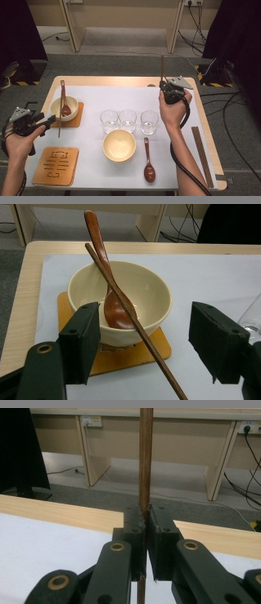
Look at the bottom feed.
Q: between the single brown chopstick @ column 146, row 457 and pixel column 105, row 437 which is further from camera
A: pixel column 105, row 437
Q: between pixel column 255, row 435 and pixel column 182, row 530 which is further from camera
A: pixel column 255, row 435
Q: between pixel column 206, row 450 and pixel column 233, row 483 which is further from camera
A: pixel column 233, row 483
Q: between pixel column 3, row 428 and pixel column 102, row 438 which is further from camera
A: pixel column 102, row 438
